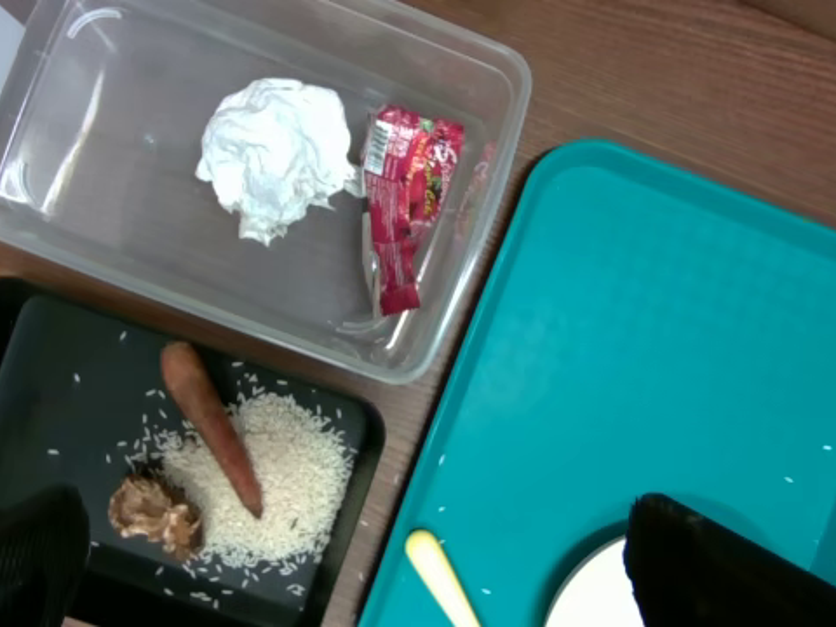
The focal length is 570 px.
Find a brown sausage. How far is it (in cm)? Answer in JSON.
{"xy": [188, 384], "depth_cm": 35.9}
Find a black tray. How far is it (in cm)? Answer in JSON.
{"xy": [14, 410], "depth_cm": 38.1}
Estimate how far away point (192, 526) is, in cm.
36.4
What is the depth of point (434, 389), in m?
0.392
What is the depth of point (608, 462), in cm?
39.4
